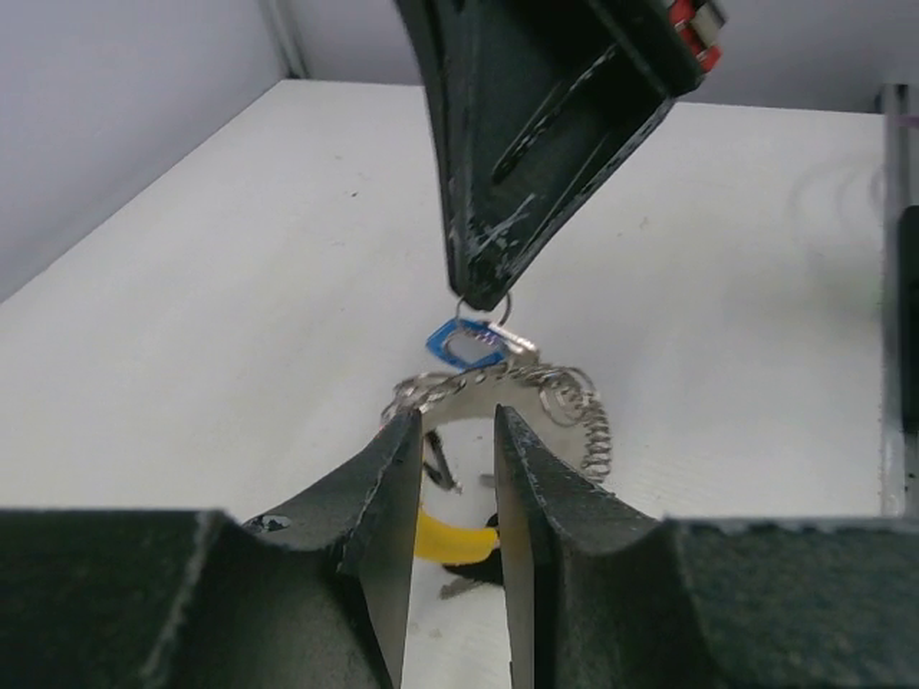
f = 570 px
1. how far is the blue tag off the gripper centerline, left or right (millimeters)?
Measured sideways from the fingers, the position of the blue tag is 3 mm right.
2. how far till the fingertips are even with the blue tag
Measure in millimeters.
The axial distance from the jaws to the blue tag is 42 mm.
